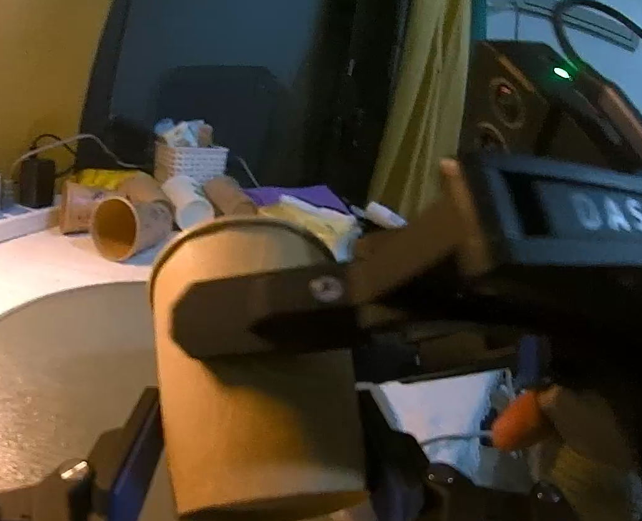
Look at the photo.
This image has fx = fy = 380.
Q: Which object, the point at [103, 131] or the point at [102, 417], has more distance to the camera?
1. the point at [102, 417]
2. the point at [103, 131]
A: 2
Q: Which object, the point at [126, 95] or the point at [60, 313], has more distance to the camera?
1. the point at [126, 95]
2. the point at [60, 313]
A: 1
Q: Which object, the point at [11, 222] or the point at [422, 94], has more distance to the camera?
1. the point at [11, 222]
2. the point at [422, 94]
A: 2
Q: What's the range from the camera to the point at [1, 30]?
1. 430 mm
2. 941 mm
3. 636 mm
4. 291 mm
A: 4
